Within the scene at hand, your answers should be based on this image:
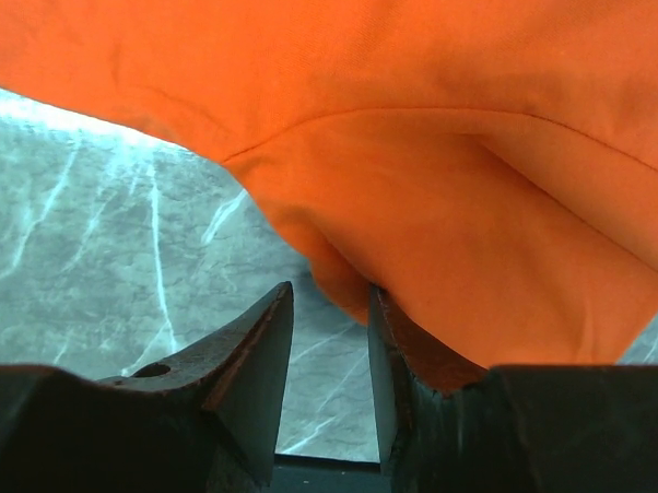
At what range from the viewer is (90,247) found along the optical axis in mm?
152

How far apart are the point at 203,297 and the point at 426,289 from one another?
0.275ft

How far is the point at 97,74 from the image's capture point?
4.95 inches

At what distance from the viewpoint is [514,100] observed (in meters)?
0.134

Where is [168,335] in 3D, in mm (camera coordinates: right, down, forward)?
(-62, 34, 169)

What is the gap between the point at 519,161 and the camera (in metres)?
0.142

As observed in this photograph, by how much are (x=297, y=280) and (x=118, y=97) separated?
0.272 ft

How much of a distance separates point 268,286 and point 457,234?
7.2cm

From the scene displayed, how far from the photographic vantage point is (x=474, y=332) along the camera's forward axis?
0.171m

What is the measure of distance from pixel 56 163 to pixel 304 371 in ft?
0.384

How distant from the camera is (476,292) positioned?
6.43 inches

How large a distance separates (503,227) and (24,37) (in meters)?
0.161

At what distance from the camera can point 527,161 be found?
0.462 feet

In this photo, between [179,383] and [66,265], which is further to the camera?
[66,265]

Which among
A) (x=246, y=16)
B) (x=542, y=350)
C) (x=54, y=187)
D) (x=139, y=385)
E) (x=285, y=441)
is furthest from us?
(x=285, y=441)

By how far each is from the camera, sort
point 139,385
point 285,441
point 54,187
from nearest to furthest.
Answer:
point 139,385 → point 54,187 → point 285,441

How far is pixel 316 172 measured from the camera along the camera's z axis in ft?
0.457

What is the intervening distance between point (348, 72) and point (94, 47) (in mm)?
73

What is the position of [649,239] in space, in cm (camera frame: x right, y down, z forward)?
(11.6, -0.2, 15.0)

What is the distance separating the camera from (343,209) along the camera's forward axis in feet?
0.473

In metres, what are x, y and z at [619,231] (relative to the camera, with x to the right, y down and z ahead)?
(0.105, -0.006, 0.151)

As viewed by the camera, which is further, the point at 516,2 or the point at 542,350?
the point at 542,350
